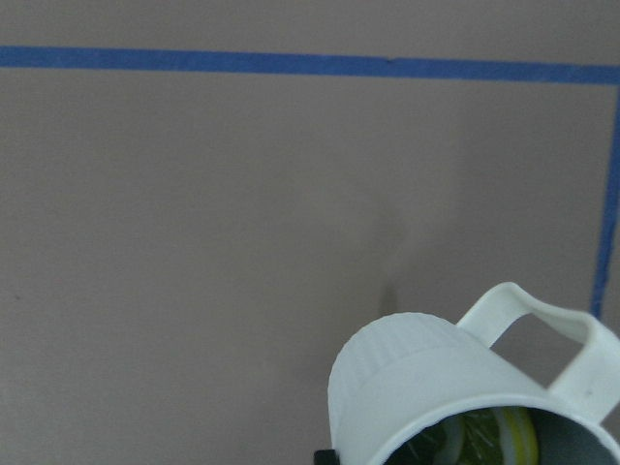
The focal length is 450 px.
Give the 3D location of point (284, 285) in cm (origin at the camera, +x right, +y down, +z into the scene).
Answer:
(-1.4, 2.7, 24.5)

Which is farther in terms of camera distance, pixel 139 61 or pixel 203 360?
pixel 203 360

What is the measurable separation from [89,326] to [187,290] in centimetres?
5.5

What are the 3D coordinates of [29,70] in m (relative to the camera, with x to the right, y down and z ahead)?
(-0.137, -0.080, 0.218)

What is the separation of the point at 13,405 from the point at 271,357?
0.14 meters

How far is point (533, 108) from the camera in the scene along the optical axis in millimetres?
242

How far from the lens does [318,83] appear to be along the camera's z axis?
0.758ft

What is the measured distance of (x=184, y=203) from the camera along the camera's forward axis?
0.23m

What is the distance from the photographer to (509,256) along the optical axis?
253 millimetres

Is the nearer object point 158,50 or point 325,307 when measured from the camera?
point 158,50

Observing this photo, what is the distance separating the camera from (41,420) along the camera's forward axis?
0.24 m

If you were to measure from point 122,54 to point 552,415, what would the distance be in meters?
0.24

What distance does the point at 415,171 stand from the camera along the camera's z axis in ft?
0.79

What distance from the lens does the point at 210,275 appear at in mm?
241

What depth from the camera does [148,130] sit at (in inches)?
8.95

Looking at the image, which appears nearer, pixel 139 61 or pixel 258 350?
pixel 139 61

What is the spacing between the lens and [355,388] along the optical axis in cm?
15.1

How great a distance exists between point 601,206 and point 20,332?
324mm

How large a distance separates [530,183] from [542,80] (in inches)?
2.16

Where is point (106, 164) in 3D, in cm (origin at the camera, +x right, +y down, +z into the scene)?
(-10.3, -3.6, 22.8)

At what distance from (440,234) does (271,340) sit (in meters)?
0.11
